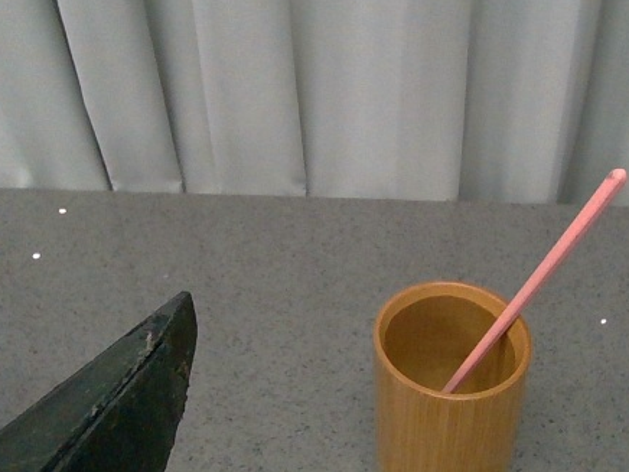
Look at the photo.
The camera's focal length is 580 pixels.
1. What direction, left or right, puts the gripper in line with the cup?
right
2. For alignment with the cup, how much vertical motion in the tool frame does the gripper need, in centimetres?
down by 18.9
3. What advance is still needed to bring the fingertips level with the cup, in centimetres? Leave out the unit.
10.5
